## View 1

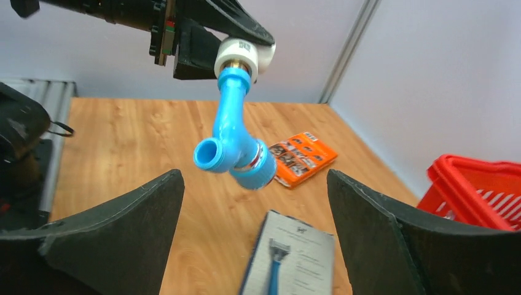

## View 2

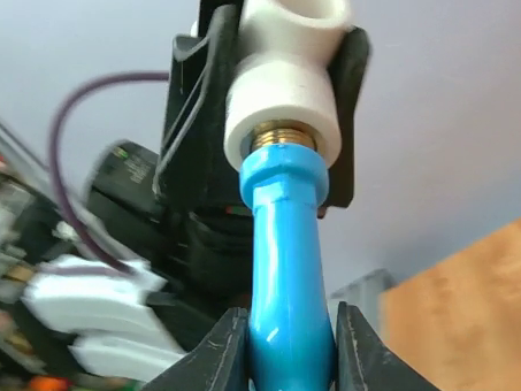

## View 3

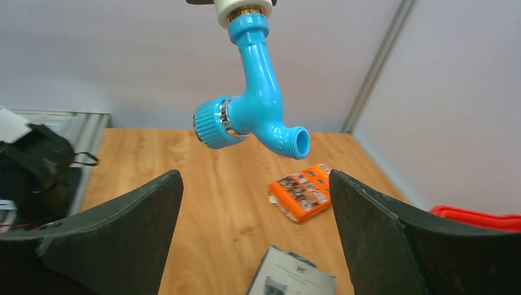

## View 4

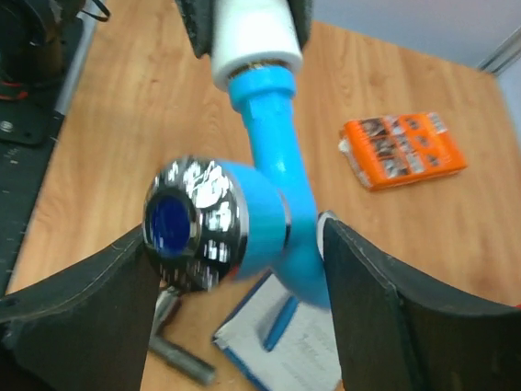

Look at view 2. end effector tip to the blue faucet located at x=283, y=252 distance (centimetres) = 2.5
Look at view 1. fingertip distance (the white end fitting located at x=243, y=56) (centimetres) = 11.1
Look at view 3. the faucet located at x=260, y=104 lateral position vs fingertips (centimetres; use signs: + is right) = +0.8
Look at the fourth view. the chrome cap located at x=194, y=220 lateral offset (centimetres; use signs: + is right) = -0.8
